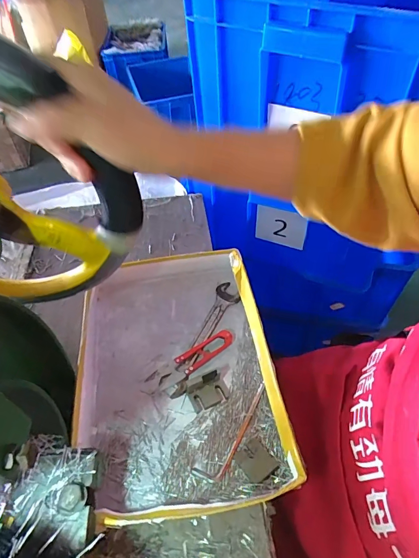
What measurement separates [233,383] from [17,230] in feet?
0.932

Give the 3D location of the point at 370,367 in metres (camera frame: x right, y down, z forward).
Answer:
(0.181, 0.100, 0.411)

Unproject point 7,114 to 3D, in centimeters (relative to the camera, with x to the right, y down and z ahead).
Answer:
(-13.1, -10.6, 23.6)

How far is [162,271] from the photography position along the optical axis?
53.2cm

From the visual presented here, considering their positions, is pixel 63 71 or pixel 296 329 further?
pixel 296 329

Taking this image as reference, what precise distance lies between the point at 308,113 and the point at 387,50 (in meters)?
0.133

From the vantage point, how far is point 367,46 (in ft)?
1.334

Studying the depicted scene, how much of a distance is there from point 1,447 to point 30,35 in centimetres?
244.9

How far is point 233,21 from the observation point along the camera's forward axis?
47.1 cm

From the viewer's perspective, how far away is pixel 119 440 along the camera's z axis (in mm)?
394

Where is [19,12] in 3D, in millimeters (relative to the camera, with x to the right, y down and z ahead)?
(-993, -1393, 1908)

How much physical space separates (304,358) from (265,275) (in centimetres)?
33.4

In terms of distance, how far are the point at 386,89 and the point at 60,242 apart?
1.372 ft

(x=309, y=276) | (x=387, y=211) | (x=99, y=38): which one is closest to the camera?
(x=387, y=211)

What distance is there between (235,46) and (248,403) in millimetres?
471

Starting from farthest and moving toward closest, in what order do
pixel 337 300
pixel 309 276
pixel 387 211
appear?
pixel 337 300 → pixel 309 276 → pixel 387 211

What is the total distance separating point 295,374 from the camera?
1.732ft

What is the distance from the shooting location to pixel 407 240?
12.60 inches

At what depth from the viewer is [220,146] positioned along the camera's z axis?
0.298 m

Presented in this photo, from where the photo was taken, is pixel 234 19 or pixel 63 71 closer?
pixel 63 71

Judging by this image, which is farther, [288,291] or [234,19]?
[288,291]

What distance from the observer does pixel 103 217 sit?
1.042 feet

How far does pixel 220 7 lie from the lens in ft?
1.526
